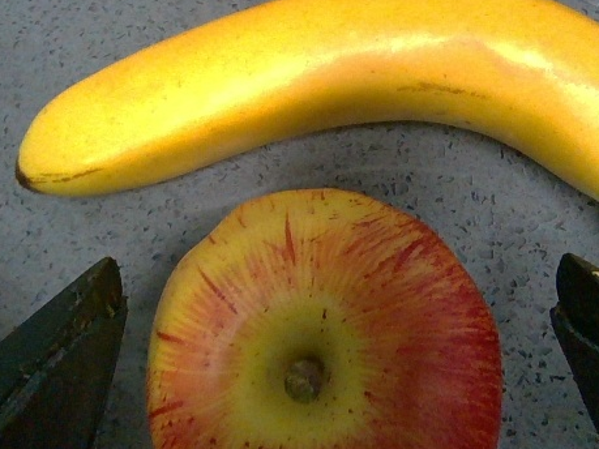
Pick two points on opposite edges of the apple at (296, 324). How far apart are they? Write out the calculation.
Physical span ~ 6.0 cm
Endpoints: (154, 324), (493, 324)
Span in pixels = 493 - 154 = 339 px
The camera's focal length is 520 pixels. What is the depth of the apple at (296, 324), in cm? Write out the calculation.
Depth = focal length * physical span / span in pixels = 520 * 6.0 / 339 = 9.2 cm
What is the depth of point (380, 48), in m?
0.14
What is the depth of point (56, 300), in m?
0.08
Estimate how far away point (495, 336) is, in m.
0.09
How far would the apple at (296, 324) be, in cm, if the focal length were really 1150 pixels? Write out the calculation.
Depth = focal length * physical span / span in pixels = 1150 * 6.0 / 339 = 20.4 cm
